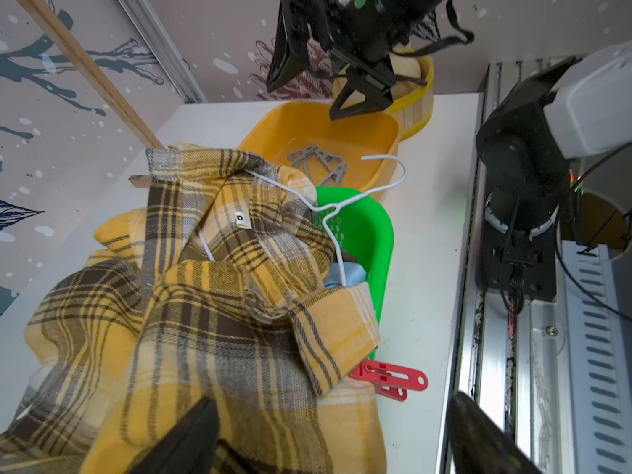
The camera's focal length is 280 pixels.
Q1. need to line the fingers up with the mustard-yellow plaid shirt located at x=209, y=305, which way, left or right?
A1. Left.

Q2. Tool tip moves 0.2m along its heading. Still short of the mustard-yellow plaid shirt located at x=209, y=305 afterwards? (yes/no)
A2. No.

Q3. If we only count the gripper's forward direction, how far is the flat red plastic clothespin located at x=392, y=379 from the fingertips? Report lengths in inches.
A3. Roughly 2.6in.

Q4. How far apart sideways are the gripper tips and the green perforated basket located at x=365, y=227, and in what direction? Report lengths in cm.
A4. Right: 3.9cm.

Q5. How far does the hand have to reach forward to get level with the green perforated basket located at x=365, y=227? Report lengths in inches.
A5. Roughly 7.9in.

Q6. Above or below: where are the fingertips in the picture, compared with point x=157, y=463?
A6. Above.

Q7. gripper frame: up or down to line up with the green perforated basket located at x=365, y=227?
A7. Down.

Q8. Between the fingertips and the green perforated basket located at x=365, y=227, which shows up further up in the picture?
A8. The green perforated basket located at x=365, y=227.

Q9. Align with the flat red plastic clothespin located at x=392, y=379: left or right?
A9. Right.

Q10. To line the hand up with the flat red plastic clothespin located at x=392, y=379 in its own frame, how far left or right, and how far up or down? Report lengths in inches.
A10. Right: 1.7in; down: 2.7in.

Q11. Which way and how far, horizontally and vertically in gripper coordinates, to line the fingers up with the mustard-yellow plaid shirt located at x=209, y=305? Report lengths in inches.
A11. Left: 2.9in; down: 0.8in.

